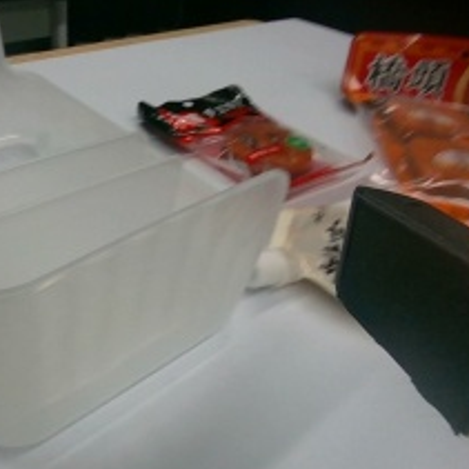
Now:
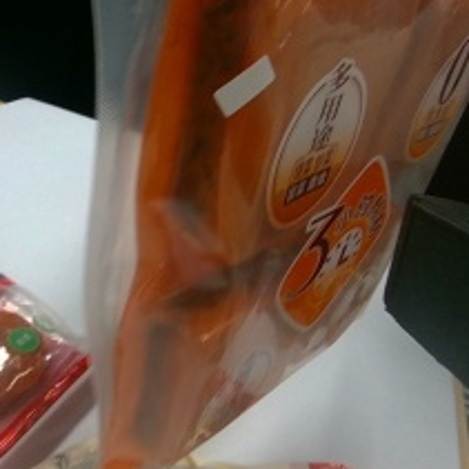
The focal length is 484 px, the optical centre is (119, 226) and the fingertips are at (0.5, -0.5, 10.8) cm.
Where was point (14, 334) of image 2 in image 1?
[290, 139]
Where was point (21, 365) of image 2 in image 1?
[296, 154]
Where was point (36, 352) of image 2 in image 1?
[307, 150]
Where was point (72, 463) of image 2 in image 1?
[330, 210]
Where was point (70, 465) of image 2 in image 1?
[329, 210]
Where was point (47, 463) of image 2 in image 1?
[311, 207]
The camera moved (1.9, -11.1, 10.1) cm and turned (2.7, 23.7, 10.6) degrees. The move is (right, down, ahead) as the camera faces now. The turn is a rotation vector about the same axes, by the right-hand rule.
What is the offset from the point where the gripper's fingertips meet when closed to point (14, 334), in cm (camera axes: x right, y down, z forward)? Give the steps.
Match in image 1: (290, 139)
Lens distortion: small
Corrected for the turn = (290, 139) rotated by (-2.7, -23.7, -10.6) degrees = (68, 156)
Shift in y = 156 − 334 = -178 px
Pixels from centre = 156 − 226 = -70 px
Depth = (focal length × move down − pixels from centre × move ahead) / shift = (484 × (-11.1) − (-70) × 10.1) / (-178) = (-5372.4 − (-707)) / (-178) = -4665.4 / (-178) = 26.2 cm
Right of the camera = (x − centre x) × depth / focal length = (14 − 119) × 26.2 / 484 = -5.7 cm
Down from the camera = (y − centre y) × depth / focal length = (334 − 226) × 26.2 / 484 = 5.8 cm
From the fingertips = (right, down, depth) − fingertips = (-5.7, 5.8, 26.2) − (0.5, -0.5, 10.8) = (-6.2, 6.3, 15.4) cm
Between the fingers? no
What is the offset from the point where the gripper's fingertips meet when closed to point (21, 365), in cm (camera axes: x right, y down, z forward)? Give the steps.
Match in image 1: (296, 154)
Lens distortion: small
Corrected for the turn = (296, 154) rotated by (-2.7, -23.7, -10.6) degrees = (76, 169)
Shift in y = 169 − 365 = -196 px
Pixels from centre = 169 − 226 = -57 px
Depth = (focal length × move down − pixels from centre × move ahead) / shift = (484 × (-11.1) − (-57) × 10.1) / (-196) = (-5372.4 − (-575.7)) / (-196) = -4796.7 / (-196) = 24.5 cm
Right of the camera = (x − centre x) × depth / focal length = (21 − 119) × 24.5 / 484 = -5.0 cm
Down from the camera = (y − centre y) × depth / focal length = (365 − 226) × 24.5 / 484 = 7.0 cm
From the fingertips = (right, down, depth) − fingertips = (-5.0, 7.0, 24.5) − (0.5, -0.5, 10.8) = (-5.5, 7.5, 13.7) cm
Between the fingers? no
